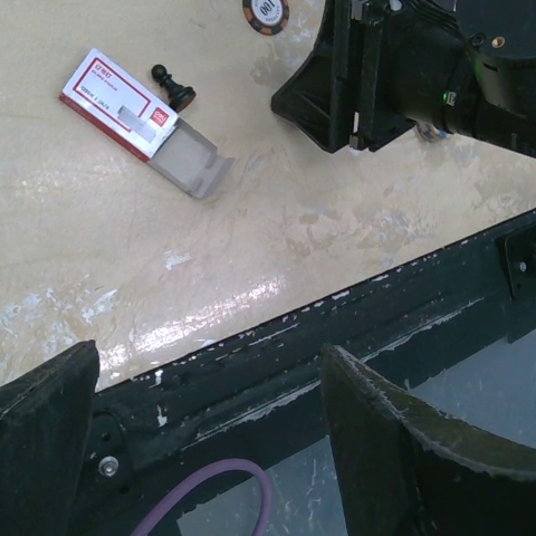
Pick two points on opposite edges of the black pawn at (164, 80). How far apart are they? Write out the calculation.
Real span ~ 3.4 cm
Edges: (152, 68), (187, 104)
Span in the image = sqrt((187 - 152)**2 + (104 - 68)**2) = 50 px
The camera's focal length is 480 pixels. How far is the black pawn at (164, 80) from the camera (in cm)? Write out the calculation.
Depth = focal length * real span / span in the image = 480 * 3.4 / 50 = 32.6 cm
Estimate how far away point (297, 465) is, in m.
0.390
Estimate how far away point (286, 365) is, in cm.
38.5
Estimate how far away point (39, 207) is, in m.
0.302
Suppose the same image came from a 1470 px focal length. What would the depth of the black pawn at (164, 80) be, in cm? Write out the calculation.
Depth = focal length * real span / span in the image = 1470 * 3.4 / 50 = 100.0 cm
